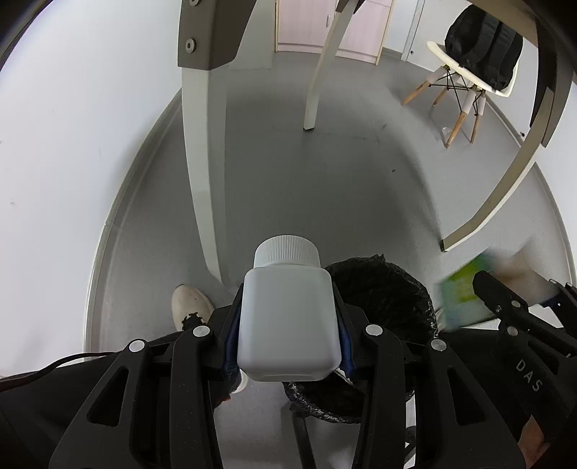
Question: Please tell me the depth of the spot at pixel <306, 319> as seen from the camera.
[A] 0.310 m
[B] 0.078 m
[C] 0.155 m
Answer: [B] 0.078 m

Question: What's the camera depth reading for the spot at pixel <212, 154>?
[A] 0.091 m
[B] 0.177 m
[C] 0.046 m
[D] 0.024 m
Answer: [B] 0.177 m

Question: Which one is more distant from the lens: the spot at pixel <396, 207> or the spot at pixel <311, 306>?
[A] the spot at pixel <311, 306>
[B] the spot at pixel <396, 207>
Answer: [B] the spot at pixel <396, 207>

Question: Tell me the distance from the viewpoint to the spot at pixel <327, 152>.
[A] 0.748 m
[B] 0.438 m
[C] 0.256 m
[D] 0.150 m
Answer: [A] 0.748 m

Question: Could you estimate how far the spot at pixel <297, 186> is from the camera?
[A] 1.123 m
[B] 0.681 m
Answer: [B] 0.681 m

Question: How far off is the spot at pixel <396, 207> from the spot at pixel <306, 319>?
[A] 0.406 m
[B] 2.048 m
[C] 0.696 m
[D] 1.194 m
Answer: [C] 0.696 m

